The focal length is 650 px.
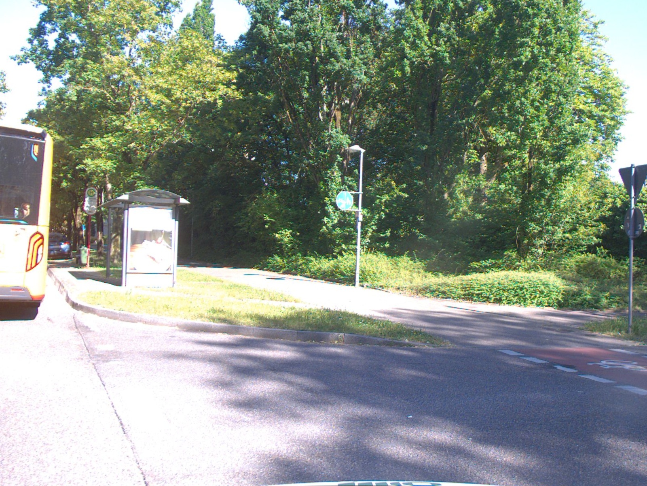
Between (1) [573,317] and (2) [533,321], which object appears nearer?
(2) [533,321]

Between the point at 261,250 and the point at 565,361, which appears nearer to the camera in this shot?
the point at 565,361

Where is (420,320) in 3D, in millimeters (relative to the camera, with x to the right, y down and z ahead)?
(2031, 1549, 13548)

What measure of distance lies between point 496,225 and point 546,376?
15.9 m

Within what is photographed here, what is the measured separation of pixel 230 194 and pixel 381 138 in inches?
442

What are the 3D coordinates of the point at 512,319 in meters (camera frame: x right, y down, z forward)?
(4.21, 1.62, 14.39)

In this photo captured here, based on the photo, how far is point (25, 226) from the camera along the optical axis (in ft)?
36.2

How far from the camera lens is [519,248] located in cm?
2574

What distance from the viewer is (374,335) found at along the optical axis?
1071 centimetres

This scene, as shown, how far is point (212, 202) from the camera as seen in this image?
3936cm

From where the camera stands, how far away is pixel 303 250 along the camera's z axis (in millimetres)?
30131

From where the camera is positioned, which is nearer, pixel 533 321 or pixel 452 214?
pixel 533 321

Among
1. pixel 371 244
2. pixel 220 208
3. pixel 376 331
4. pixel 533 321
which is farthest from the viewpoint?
pixel 220 208

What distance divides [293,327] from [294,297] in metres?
5.84

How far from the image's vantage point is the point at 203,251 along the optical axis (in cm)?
4332

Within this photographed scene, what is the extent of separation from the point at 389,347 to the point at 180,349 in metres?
3.12

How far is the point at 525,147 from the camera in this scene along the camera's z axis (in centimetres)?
2074

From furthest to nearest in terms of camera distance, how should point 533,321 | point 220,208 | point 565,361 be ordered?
point 220,208 > point 533,321 > point 565,361

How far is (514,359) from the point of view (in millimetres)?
9396

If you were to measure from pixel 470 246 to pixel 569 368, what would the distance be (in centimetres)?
1825

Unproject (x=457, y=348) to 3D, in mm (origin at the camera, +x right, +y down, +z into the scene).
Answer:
(2104, 1582, 10209)

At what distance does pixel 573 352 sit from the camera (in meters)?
10.2

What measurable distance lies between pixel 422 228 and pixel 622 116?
11225mm
